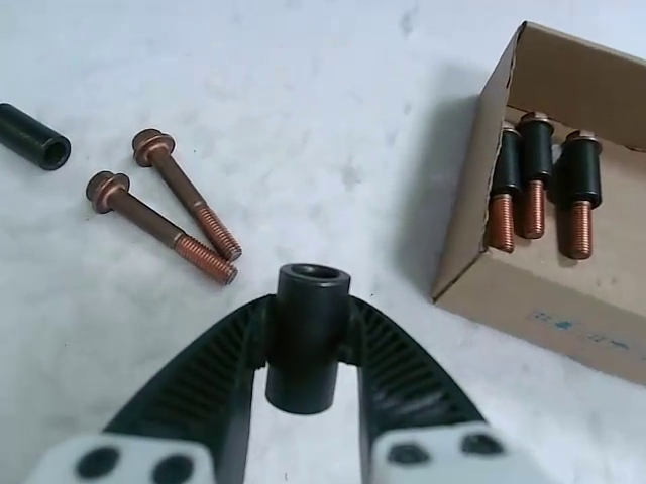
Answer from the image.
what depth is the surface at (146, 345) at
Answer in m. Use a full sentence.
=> Looking through the camera, the surface at (146, 345) is about 0.184 meters away.
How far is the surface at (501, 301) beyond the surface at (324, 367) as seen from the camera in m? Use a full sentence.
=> The camera's distance to the surface at (501, 301) is greater than its distance to the surface at (324, 367) by 0.049 meters.
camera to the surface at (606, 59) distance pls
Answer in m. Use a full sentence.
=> In this image, the depth of the surface at (606, 59) is roughly 0.209 meters.
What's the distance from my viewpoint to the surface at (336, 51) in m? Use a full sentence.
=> In this image, the depth of the surface at (336, 51) is roughly 0.278 meters.
